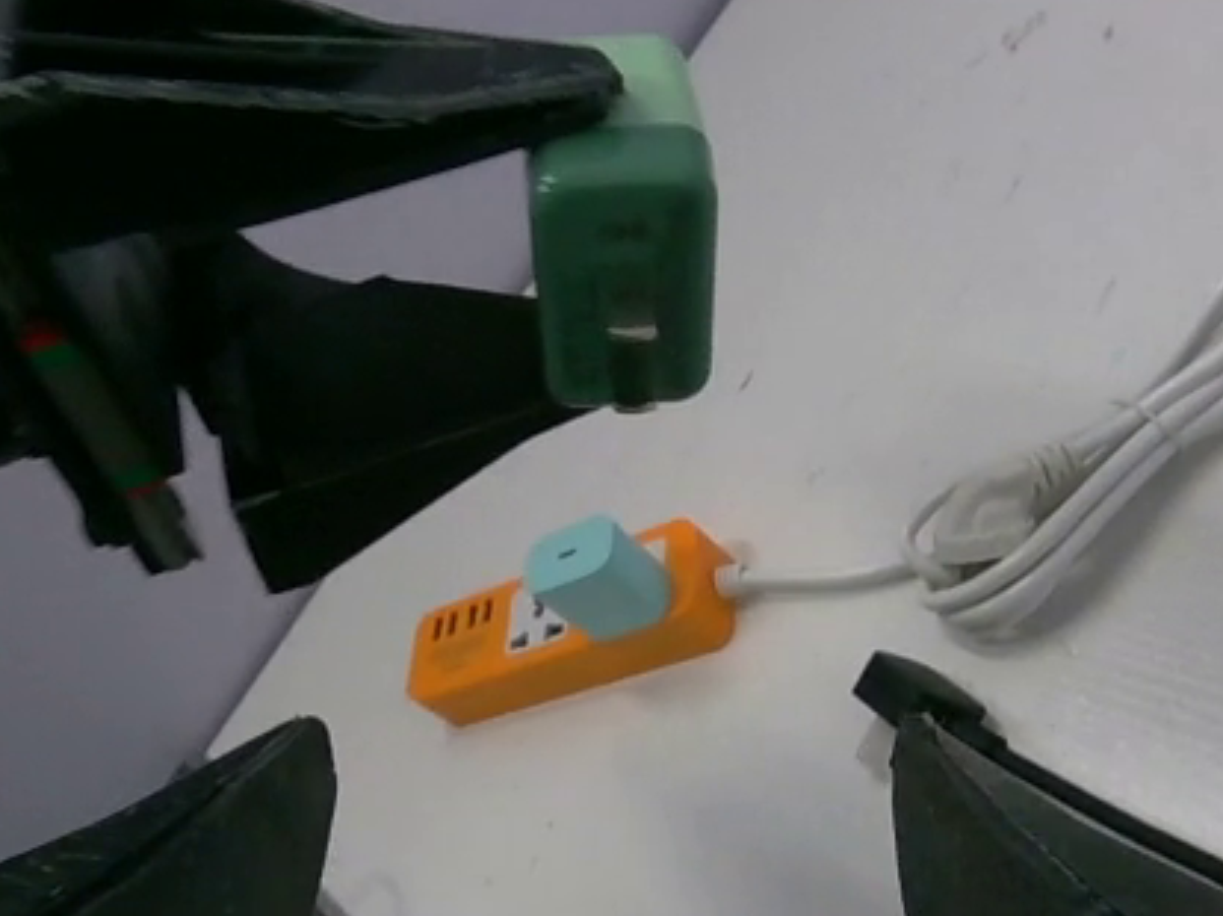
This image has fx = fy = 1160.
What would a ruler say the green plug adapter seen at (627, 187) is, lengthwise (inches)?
close to 2.2 in

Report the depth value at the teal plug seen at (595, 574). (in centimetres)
Estimated at 43.8 cm.

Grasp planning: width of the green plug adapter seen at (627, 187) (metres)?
Maybe 0.025 m.

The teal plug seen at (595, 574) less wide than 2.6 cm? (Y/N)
N

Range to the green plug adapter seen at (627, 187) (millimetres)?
Roughly 156 mm from the viewpoint.

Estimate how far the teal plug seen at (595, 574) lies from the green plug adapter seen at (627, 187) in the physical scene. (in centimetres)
The distance is about 28.6 cm.

